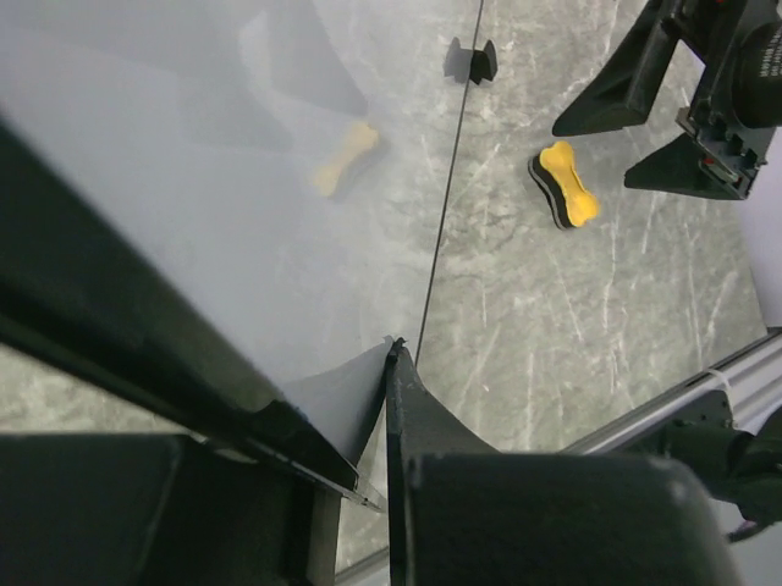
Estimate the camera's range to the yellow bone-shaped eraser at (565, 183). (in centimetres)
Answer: Approx. 41.5 centimetres.
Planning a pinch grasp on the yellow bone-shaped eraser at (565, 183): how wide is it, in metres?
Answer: Approx. 0.033 metres.
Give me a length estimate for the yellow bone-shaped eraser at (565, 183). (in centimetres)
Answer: Approx. 7.4 centimetres.
